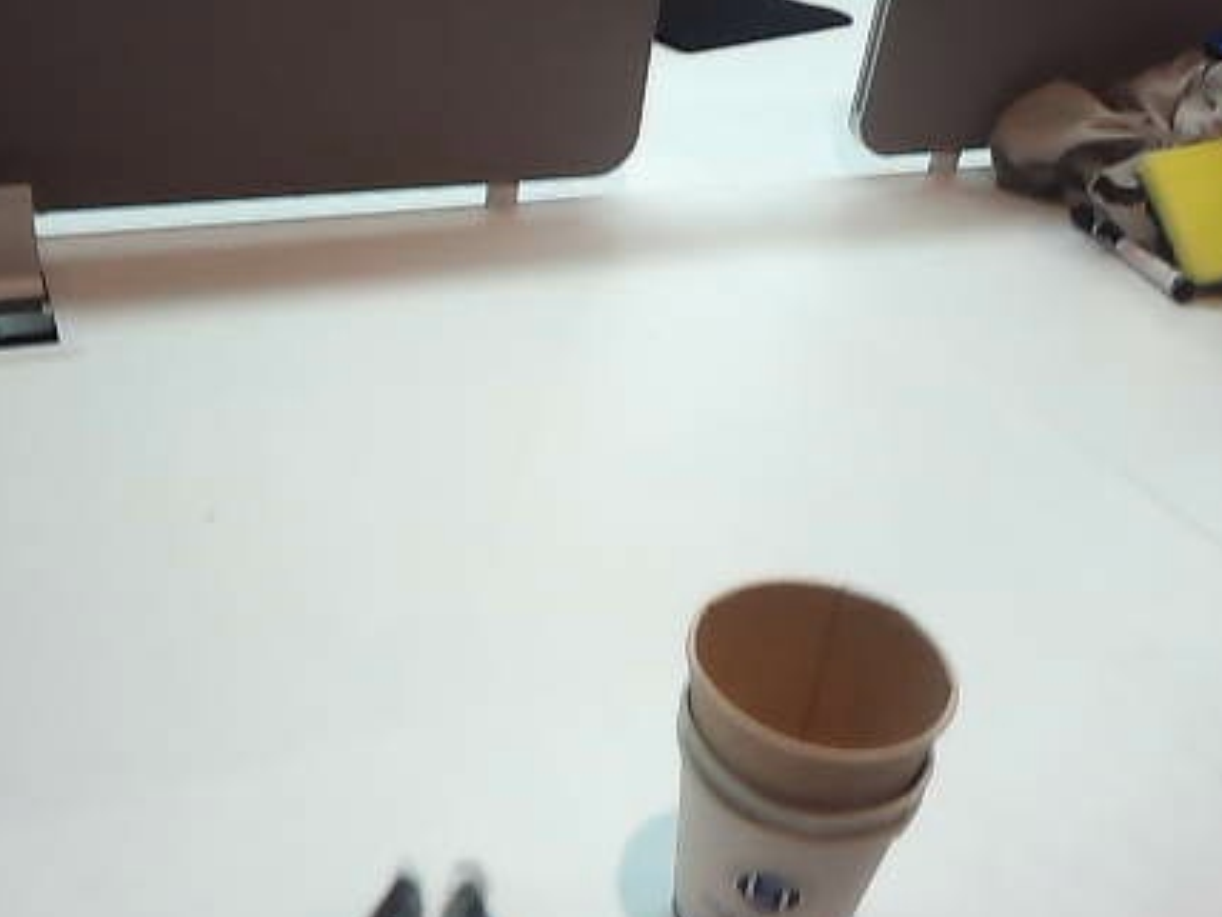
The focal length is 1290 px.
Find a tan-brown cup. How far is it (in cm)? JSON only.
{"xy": [823, 695], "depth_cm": 40.8}
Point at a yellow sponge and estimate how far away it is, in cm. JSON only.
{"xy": [1203, 187], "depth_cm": 92.6}
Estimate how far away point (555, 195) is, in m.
0.974
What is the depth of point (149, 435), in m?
0.647
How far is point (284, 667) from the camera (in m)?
0.517
